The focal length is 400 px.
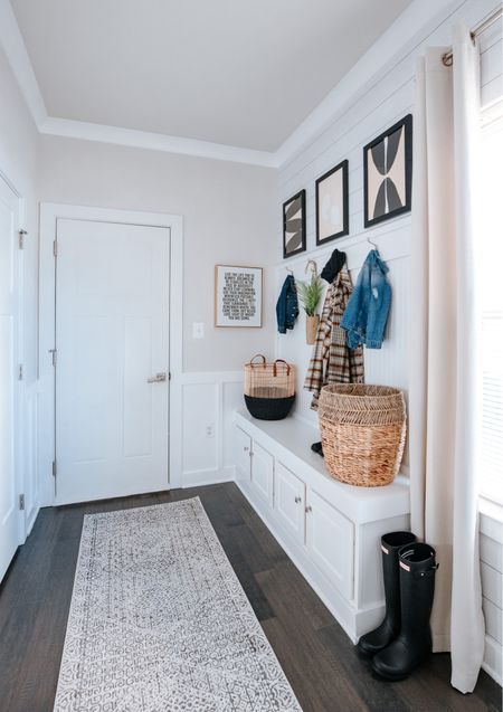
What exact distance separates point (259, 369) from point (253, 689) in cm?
192

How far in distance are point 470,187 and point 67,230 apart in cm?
252

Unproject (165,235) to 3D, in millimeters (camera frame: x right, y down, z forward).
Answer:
(-656, -926, 3068)

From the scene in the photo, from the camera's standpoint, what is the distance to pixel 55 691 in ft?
4.64

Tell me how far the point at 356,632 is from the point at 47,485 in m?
2.24

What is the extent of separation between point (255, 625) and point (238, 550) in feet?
1.96

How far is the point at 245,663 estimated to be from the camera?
152 cm

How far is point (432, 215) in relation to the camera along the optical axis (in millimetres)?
1562

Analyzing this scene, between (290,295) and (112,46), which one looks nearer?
(112,46)

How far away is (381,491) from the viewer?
1709 mm

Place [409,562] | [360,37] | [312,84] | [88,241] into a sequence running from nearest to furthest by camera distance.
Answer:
[409,562]
[360,37]
[312,84]
[88,241]

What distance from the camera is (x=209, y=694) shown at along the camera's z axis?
139 cm

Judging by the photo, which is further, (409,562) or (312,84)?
(312,84)

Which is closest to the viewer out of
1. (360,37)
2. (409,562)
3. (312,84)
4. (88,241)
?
(409,562)

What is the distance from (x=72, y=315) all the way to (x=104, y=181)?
100 cm

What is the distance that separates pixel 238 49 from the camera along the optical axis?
6.78 feet

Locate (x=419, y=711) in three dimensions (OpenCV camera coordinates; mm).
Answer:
(560, 1182, 1331)

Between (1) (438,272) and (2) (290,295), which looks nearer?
(1) (438,272)

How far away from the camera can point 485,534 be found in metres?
1.49

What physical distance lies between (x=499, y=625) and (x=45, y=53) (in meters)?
3.31

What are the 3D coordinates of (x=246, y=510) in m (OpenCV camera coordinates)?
(-0.04, 1.08, 2.79)

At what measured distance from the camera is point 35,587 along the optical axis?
6.49 ft

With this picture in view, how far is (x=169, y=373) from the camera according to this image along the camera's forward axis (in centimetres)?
311
